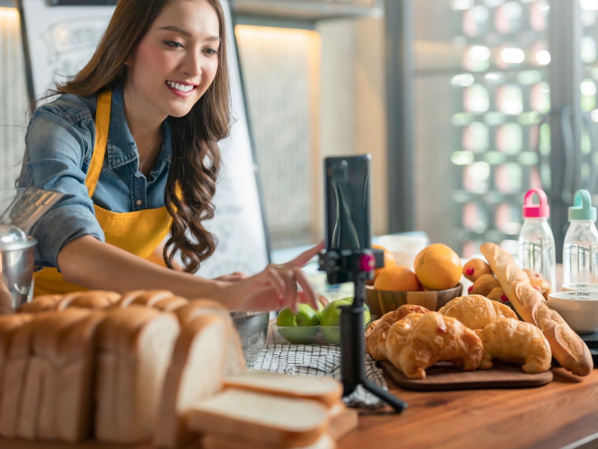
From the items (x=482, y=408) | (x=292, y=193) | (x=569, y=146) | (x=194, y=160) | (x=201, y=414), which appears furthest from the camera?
(x=292, y=193)

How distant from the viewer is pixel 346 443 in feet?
2.90

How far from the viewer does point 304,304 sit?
139 centimetres

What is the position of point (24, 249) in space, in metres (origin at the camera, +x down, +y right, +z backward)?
(0.04, -0.41, -0.99)

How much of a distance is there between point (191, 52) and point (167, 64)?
65 mm

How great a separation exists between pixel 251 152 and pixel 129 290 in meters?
2.20

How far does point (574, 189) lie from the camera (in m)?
3.77

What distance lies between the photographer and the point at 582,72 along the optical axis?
3780 millimetres

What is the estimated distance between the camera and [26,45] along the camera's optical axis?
2.85 metres

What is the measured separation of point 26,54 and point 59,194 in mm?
2074

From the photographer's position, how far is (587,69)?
3.76 meters

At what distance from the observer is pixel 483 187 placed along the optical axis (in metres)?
4.46

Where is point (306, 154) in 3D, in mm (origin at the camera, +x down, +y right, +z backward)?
(-472, 54, -4547)

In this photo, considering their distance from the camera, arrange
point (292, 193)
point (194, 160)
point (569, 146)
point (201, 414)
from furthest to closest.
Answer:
point (292, 193)
point (569, 146)
point (194, 160)
point (201, 414)

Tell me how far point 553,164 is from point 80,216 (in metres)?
3.24

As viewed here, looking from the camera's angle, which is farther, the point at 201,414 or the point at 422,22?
the point at 422,22

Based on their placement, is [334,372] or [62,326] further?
[334,372]

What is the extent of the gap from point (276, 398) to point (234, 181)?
2.46 meters

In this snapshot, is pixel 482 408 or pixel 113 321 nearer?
pixel 113 321

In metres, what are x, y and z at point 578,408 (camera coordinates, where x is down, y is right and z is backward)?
(0.28, 0.42, -1.02)

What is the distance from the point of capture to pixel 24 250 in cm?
99

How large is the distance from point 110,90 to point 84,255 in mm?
630

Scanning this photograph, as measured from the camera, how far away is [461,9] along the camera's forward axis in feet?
14.5
